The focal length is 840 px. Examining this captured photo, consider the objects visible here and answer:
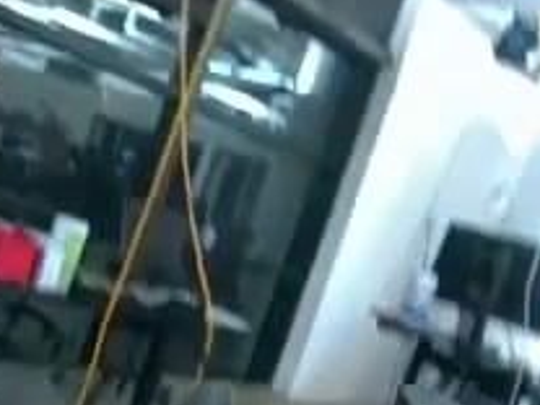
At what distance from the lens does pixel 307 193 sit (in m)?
5.239

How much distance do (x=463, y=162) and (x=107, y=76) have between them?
8.213ft

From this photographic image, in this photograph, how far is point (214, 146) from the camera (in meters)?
4.740

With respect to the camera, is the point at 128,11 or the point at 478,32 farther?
the point at 478,32

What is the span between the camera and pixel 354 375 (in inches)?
219.50

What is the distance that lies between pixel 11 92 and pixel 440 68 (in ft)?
9.138

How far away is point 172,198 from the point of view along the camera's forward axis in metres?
4.266

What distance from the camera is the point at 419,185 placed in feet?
18.116

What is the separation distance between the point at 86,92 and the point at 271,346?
2.136 meters

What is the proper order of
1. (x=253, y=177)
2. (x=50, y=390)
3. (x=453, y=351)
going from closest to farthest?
(x=453, y=351)
(x=50, y=390)
(x=253, y=177)

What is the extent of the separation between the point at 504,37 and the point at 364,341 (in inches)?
84.44

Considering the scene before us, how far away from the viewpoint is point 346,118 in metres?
5.289

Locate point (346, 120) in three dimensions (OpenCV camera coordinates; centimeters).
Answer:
(47.1, -49.7, 529.3)

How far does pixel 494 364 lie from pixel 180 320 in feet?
3.876

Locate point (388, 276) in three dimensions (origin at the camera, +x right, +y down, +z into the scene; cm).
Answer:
(77.5, 49.5, 554.8)

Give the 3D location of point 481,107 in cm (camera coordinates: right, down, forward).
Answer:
(137.2, -60.6, 557.5)

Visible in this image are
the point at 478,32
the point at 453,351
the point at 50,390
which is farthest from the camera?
the point at 478,32

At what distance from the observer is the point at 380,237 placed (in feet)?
17.856

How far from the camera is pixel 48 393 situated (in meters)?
3.876

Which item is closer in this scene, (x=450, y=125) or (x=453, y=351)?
(x=453, y=351)

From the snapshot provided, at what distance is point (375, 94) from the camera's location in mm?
5355

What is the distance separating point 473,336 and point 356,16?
8.235 ft
